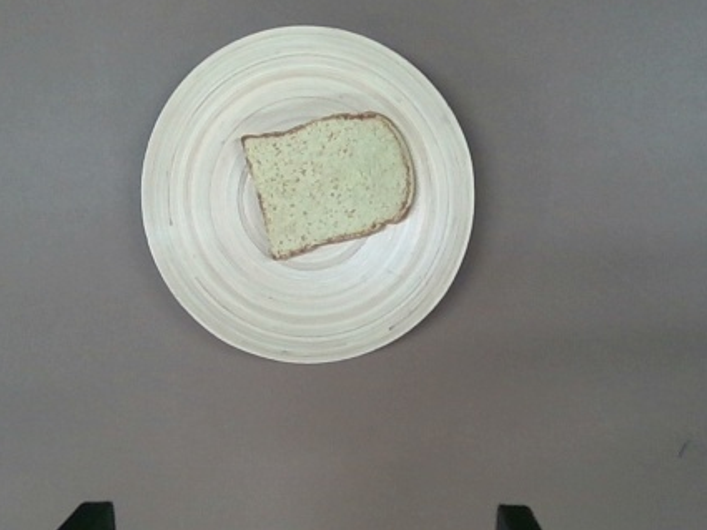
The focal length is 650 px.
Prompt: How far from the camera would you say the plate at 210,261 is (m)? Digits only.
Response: 0.609

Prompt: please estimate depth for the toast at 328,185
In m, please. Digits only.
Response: 0.588

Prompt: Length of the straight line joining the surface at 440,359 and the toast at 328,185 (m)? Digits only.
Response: 0.205

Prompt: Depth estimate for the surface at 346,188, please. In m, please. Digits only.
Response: 0.587

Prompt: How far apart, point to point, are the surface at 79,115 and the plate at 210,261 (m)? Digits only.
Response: 0.192

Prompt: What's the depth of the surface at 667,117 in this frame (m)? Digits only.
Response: 0.600

